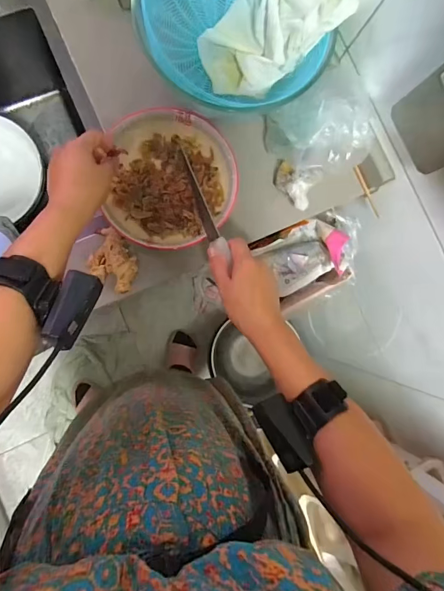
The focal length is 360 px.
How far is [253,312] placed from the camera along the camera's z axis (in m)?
0.426

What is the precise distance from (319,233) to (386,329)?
0.934 ft

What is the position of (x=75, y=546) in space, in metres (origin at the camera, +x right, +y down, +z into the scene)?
(-0.119, 0.199, 0.300)

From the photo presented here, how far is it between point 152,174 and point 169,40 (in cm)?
17.6

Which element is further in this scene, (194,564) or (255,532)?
(255,532)

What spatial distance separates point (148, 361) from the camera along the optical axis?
4.272 feet

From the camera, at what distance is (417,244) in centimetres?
60.5

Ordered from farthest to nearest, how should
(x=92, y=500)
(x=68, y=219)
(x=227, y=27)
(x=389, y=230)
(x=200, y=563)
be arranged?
(x=389, y=230) → (x=227, y=27) → (x=68, y=219) → (x=92, y=500) → (x=200, y=563)

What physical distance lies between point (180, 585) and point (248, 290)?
0.273 metres

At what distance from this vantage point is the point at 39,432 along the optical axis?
1230mm

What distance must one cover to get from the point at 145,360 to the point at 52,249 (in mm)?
1003

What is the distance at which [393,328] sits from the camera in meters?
0.781

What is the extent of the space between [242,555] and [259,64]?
56.8 centimetres

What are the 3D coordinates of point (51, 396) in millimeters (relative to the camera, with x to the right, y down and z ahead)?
(-586, 338, 1227)

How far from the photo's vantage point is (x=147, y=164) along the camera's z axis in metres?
0.514

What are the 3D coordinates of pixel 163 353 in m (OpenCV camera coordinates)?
(-0.213, 0.200, 1.308)

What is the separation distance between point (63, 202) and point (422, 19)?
17.76 inches

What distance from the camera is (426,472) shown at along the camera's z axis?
77.7 centimetres

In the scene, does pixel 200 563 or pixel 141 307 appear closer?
pixel 200 563

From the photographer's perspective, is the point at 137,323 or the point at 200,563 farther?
the point at 137,323

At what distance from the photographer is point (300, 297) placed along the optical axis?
0.655 meters

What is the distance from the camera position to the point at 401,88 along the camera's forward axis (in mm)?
472

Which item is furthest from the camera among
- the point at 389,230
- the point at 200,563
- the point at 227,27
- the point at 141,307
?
the point at 141,307
